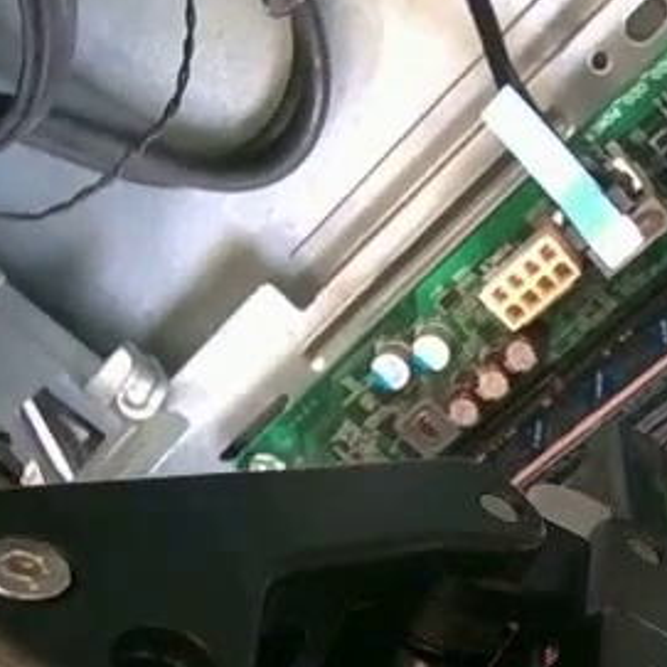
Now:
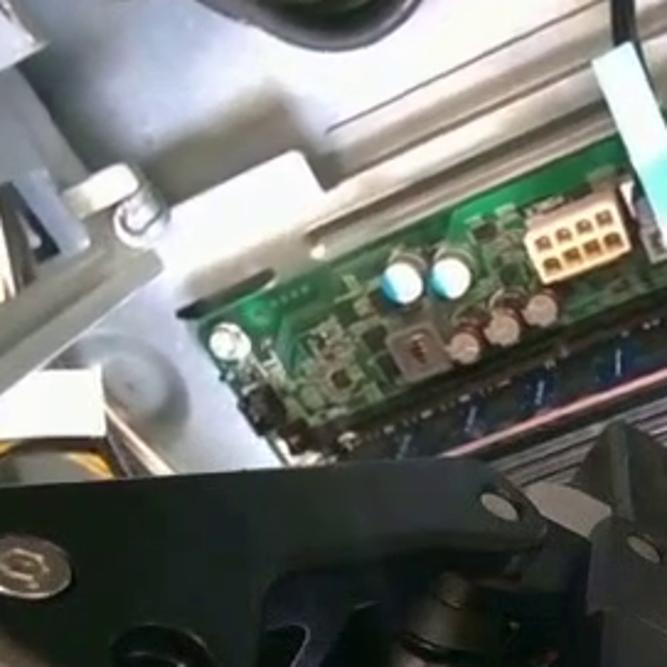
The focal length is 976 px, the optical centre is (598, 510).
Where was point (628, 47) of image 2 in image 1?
[509, 91]
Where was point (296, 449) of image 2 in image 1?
hidden
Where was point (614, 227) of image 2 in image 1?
[558, 258]
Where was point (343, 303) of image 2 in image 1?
[351, 405]
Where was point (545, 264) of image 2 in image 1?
[508, 313]
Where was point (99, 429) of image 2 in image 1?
hidden
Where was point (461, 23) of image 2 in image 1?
[371, 117]
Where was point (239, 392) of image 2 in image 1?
hidden
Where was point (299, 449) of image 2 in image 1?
hidden
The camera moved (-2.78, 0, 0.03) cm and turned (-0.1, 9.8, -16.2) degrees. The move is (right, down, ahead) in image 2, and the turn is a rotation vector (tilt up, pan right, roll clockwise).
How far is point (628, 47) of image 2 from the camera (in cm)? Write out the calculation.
Same point in image 1: (509, 91)
Lens distortion: small
With the camera's turn undone = (509, 91) rotated by (0.1, -9.8, 16.2) degrees = (464, 48)
Disparity in x = 464 - 628 = -164 px
Pixels from centre = 464 - 598 = -134 px
Depth = (focal length · move right - pixels from centre · move ahead) / disparity = (976 · (-2.78) - (-134) · 0.03) / (-164) = (-2713.28 - (-4.02)) / (-164) = -2709.26 / (-164) = 16.5 cm
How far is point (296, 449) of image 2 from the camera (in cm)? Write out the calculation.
Same point in image 1: hidden, so can't triangulate
Depth by eye ≈ 21.3 cm
